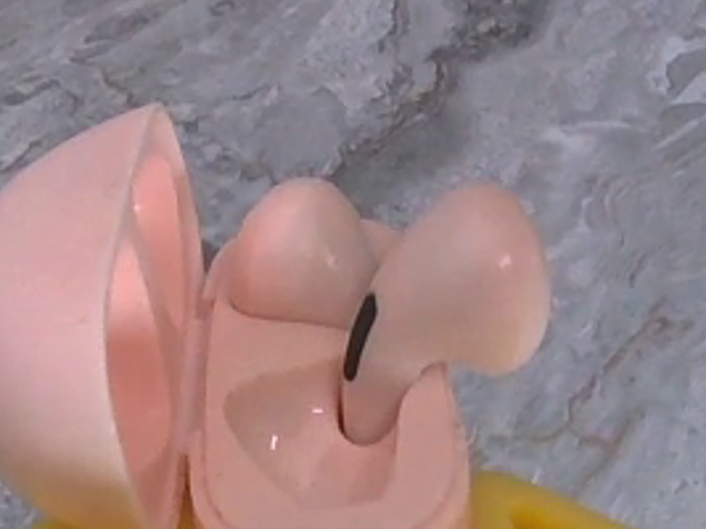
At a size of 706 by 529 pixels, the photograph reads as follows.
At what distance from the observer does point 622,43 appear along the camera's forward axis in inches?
17.66

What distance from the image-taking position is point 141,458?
0.069 meters

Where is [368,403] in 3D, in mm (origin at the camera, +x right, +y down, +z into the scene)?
(1, 11, 82)

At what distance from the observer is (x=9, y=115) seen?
45.6 centimetres

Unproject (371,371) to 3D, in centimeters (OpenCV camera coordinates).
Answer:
(0.1, 0.8, 8.2)

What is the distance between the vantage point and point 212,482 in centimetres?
7.4

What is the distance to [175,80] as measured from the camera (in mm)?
463

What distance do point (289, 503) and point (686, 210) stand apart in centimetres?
32.2

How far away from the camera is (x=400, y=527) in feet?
0.229

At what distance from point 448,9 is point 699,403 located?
24.4cm

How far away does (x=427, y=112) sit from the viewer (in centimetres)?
42.4

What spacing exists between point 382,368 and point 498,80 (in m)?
0.371

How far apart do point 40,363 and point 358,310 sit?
0.032 meters

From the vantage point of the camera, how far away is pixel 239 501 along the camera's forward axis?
72mm

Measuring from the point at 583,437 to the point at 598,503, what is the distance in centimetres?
2.1

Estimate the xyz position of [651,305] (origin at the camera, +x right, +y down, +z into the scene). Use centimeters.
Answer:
(9.5, 1.2, 33.7)

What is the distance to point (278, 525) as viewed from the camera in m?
0.070
